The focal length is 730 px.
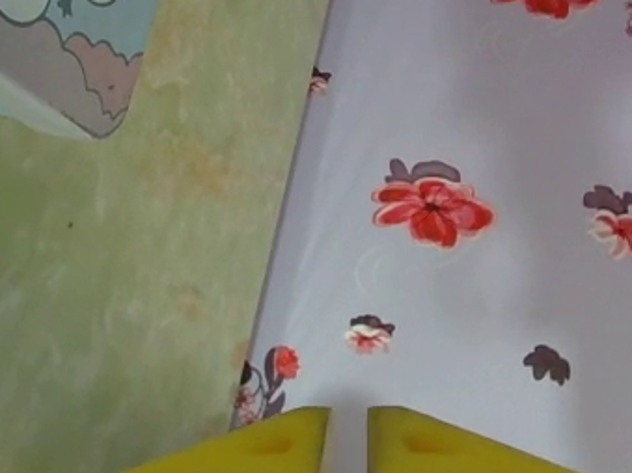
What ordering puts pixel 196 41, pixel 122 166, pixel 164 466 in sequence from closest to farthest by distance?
1. pixel 164 466
2. pixel 122 166
3. pixel 196 41

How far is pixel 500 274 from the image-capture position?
0.704 metres

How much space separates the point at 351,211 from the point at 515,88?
0.214 metres

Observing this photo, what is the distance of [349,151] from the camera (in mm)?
751

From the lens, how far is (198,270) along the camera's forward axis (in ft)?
1.586

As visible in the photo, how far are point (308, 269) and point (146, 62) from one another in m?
0.398

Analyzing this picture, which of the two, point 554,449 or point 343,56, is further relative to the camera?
point 343,56

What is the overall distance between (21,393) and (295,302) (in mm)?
431

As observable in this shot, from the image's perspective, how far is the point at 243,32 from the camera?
1.596 feet

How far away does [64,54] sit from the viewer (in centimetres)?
15.2

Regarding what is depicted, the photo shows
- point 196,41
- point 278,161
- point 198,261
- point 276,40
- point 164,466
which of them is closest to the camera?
point 164,466

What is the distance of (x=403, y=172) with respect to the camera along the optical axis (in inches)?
29.12

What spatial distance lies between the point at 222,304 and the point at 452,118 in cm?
33.5

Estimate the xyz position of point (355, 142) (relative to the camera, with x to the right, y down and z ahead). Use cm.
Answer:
(4.1, -9.8, 75.4)

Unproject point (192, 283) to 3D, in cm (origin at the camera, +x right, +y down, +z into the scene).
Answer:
(-7.9, 3.0, 48.0)

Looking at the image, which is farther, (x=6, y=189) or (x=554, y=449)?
(x=554, y=449)

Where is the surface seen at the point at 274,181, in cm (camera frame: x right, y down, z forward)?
(-3.5, -4.9, 63.7)

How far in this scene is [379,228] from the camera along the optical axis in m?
0.730

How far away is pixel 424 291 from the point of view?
2.331 feet

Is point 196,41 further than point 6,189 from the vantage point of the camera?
Yes

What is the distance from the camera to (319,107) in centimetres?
76.7

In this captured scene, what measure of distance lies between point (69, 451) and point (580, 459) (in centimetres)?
47.4

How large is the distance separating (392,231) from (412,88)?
15.6 centimetres
